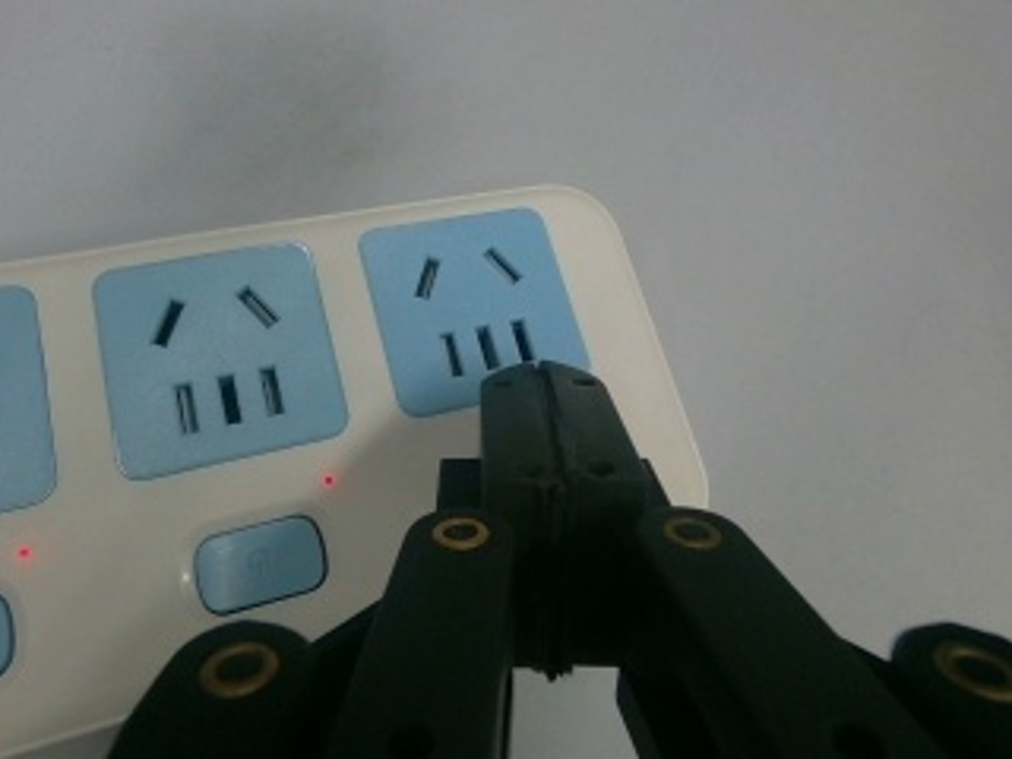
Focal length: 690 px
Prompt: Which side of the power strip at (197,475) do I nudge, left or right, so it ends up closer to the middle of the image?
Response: left

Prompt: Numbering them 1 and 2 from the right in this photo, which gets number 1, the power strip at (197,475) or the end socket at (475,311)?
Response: the end socket

